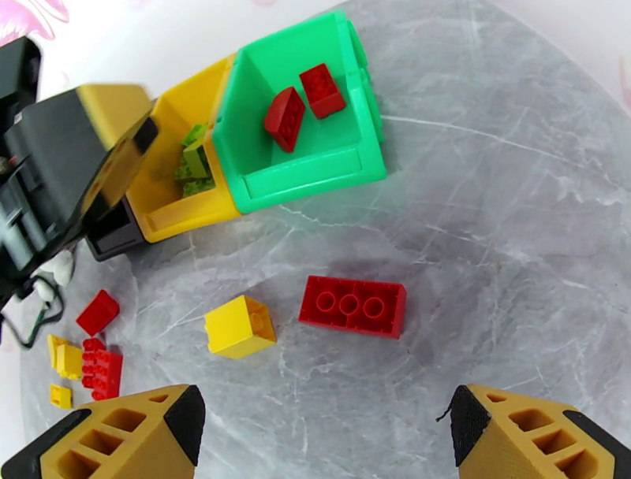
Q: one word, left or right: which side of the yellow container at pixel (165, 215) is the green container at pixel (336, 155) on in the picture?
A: Right.
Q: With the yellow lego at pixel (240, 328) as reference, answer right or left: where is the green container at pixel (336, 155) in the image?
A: Right.
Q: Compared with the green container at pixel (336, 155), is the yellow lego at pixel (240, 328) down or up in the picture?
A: Down.
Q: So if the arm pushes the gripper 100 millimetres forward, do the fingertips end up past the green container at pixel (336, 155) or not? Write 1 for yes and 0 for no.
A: 0
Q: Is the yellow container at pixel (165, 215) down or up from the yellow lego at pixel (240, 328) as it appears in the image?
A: Up.
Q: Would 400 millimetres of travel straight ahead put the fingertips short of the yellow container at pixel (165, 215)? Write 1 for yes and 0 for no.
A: 0
